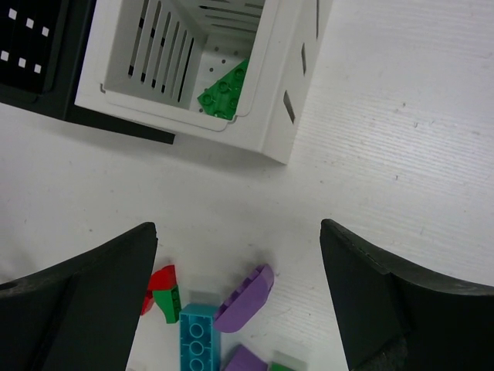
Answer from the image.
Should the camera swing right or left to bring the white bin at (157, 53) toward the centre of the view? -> left
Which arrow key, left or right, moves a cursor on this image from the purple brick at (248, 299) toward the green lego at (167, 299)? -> left
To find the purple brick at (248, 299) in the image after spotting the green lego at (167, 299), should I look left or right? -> right
